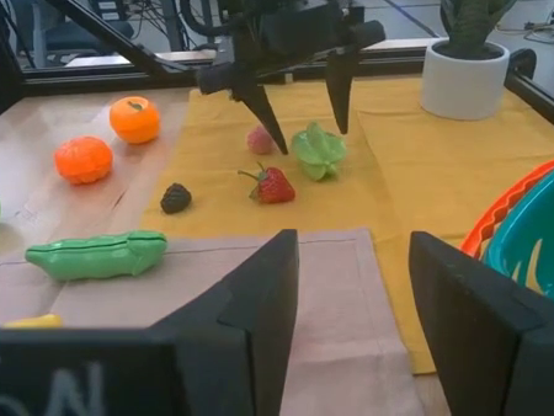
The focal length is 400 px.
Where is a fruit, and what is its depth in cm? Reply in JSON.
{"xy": [273, 190], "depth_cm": 35.3}
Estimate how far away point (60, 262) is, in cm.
27.9
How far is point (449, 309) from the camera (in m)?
0.081
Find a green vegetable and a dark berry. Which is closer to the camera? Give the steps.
Green vegetable: pixel (104, 256), depth: about 28.2 cm
Dark berry: pixel (175, 201), depth: about 35.4 cm
Compare the depths: 28.2 < 35.4
Closer: green vegetable
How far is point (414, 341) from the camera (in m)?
0.246
